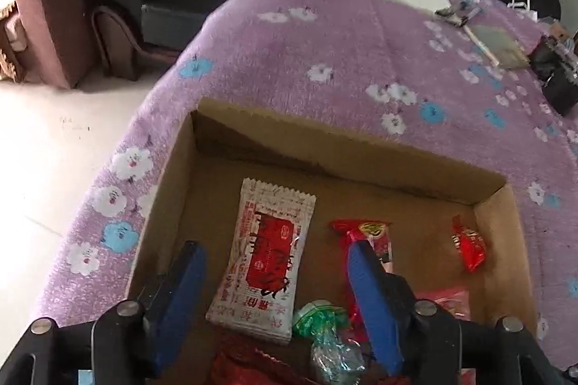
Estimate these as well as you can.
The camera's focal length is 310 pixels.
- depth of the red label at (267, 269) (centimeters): 13.5
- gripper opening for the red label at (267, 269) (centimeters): 1.7
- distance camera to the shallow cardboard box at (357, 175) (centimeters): 17.6
